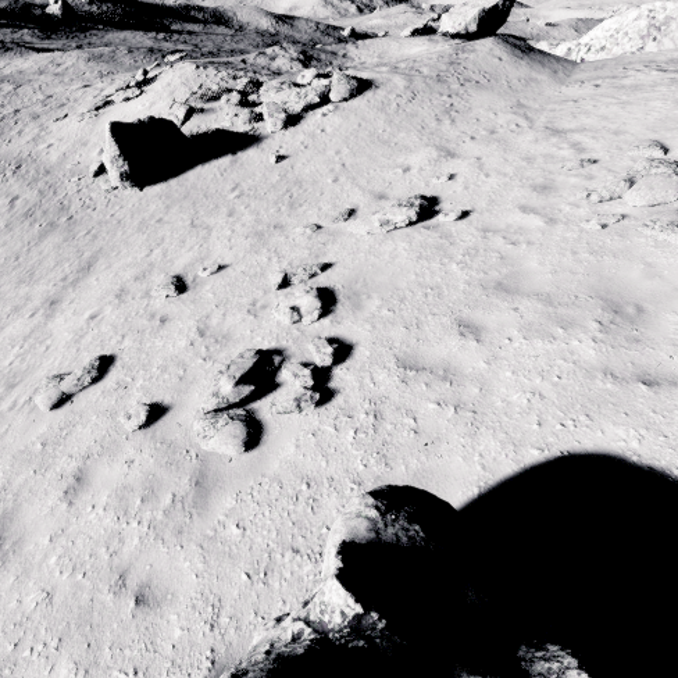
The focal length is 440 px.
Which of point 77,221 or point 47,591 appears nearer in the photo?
point 47,591

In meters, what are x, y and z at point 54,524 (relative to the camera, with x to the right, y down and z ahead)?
(-3.67, 2.40, 5.87)

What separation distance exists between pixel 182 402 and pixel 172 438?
0.74 metres

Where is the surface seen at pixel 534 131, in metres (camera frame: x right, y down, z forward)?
(5.98, -6.35, 13.38)

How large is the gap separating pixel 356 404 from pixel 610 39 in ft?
78.4

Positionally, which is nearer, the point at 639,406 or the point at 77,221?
the point at 639,406

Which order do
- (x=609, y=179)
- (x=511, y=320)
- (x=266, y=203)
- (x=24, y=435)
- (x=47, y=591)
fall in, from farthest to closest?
(x=266, y=203)
(x=609, y=179)
(x=24, y=435)
(x=511, y=320)
(x=47, y=591)

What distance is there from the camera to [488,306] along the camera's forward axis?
6.98 metres

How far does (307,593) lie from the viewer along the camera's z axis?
4312 millimetres

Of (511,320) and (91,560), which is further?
(511,320)

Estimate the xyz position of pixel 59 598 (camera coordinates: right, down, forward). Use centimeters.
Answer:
(-309, 286, 501)

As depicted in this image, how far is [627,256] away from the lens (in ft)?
23.0

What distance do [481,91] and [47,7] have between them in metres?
89.8

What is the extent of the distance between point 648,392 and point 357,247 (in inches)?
249

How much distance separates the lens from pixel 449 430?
17.6 ft

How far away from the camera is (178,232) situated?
13.1 meters

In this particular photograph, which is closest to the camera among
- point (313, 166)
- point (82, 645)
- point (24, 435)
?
point (82, 645)

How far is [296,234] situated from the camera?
11.3m

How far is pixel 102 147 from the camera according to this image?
20.5 metres

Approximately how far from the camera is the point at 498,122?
47.9ft

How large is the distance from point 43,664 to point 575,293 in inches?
309

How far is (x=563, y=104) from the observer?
1513 centimetres

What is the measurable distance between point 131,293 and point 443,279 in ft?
24.4
